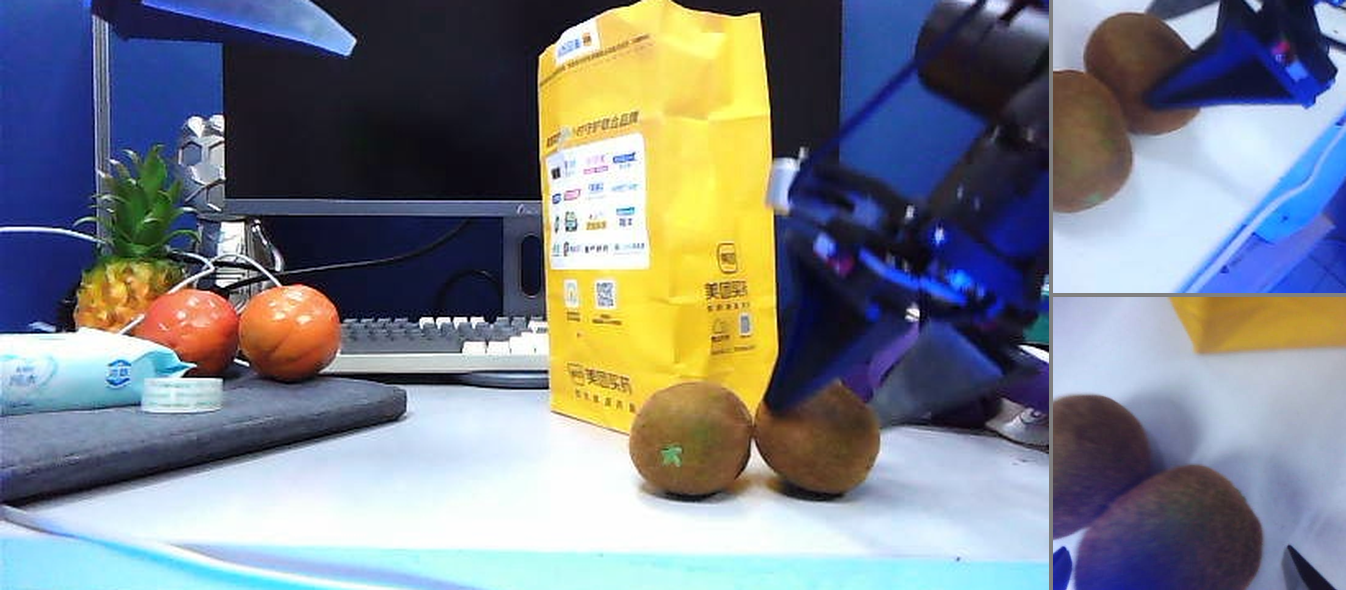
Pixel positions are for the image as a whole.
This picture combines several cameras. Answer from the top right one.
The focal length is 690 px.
Q: Would the surface at column 1296, row 62 be more than 18 in from the camera in this shot?
A: No
Q: Would the plain kiwifruit at column 1131, row 58 be more than 10 in from the camera in this shot?
A: Yes
Q: Would the surface at column 1082, row 225 be more than 20 in from the camera in this shot?
A: No
Q: Would the surface at column 1308, row 17 be more than 20 in from the camera in this shot?
A: No
Q: Would the surface at column 1107, row 258 be more than 8 in from the camera in this shot?
A: Yes
Q: Would the surface at column 1304, row 292 be more than 20 in from the camera in this shot?
A: Yes
Q: Distance of the surface at column 1332, row 275 from the lens? Round it.
A: 49 in
Q: is the camera less than 20 in away from the surface at column 1231, row 67
A: Yes
